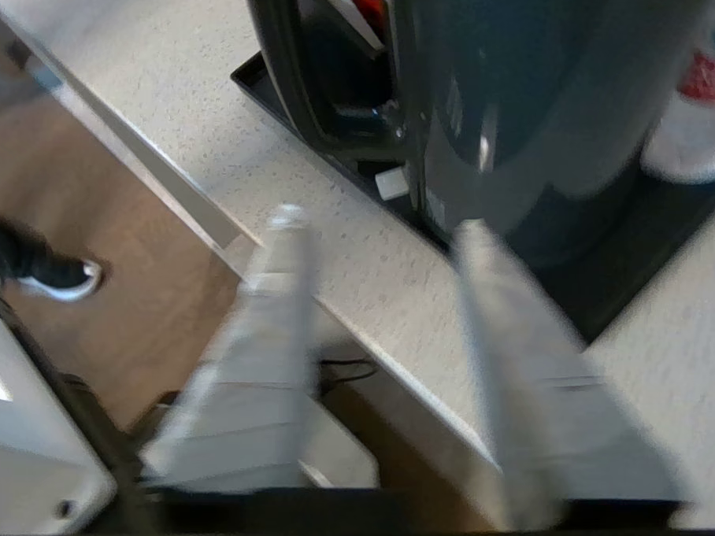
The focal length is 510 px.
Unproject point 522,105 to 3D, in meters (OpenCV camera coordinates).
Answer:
(0.067, -0.067, 0.209)

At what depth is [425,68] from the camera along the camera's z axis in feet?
0.711

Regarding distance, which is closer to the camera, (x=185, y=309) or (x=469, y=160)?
(x=469, y=160)

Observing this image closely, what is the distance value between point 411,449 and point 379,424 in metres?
0.085

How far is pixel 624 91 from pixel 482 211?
9.2cm

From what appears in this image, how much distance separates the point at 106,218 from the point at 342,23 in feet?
4.539

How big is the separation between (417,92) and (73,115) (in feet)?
6.110

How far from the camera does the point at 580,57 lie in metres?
0.187

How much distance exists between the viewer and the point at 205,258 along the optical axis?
4.542 feet

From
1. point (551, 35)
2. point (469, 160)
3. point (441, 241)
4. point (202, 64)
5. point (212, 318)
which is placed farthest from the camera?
point (212, 318)

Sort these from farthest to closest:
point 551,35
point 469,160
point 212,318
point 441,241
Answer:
1. point 212,318
2. point 441,241
3. point 469,160
4. point 551,35

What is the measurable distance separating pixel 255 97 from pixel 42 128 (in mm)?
1722

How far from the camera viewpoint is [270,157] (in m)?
0.404

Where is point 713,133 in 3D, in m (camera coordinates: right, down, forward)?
(0.225, -0.085, 0.324)

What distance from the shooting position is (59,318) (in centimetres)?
141.6

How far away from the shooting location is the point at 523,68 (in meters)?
0.193

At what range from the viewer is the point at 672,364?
0.953ft

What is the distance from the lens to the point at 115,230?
1493mm

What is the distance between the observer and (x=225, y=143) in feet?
1.371

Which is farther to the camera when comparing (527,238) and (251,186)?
(251,186)

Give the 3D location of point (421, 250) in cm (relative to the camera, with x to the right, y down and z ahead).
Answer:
(4.4, -1.2, 35.1)

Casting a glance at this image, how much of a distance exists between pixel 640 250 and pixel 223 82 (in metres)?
0.357

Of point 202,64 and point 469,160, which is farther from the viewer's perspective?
point 202,64
